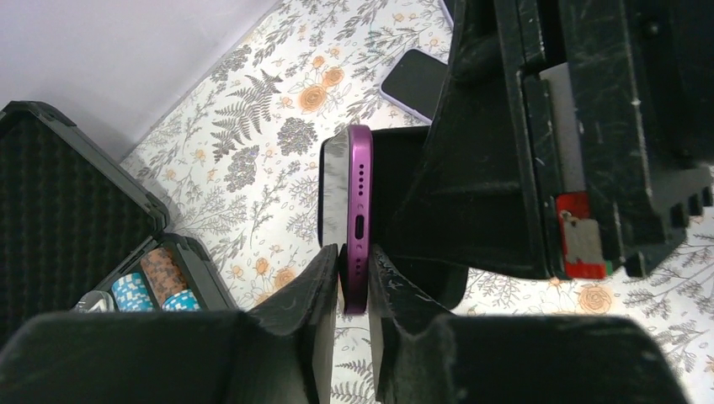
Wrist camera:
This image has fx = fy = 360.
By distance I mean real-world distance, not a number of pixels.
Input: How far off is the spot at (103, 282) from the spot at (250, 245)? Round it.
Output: 8 inches
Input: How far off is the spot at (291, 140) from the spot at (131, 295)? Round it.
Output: 11 inches
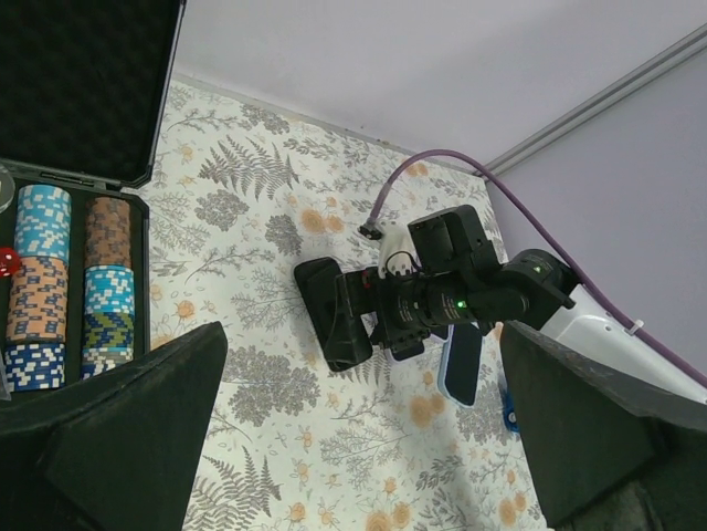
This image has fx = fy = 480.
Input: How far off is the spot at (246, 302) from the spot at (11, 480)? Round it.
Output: 20 inches
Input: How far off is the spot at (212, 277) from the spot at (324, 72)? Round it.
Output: 14 inches
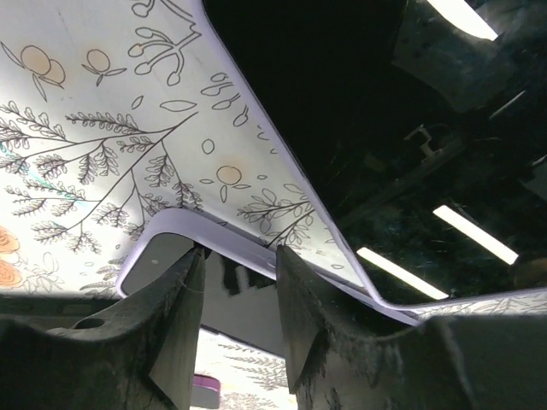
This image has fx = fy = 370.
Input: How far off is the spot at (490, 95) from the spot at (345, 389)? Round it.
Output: 3 inches
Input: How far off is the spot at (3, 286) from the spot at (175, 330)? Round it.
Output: 8 inches
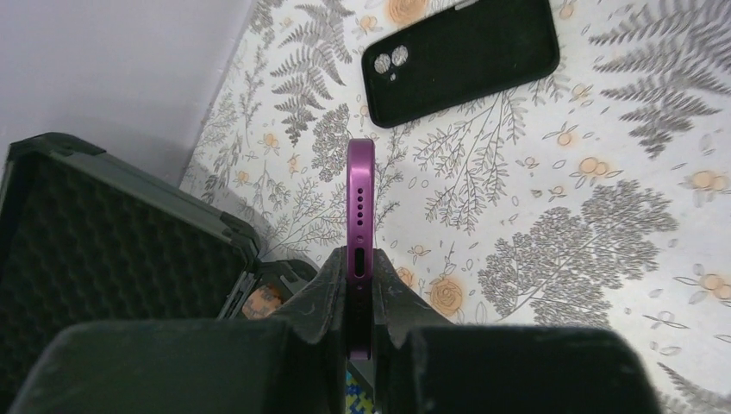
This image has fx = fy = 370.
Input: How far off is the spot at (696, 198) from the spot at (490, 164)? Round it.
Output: 5 inches
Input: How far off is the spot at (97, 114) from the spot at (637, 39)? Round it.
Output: 19 inches
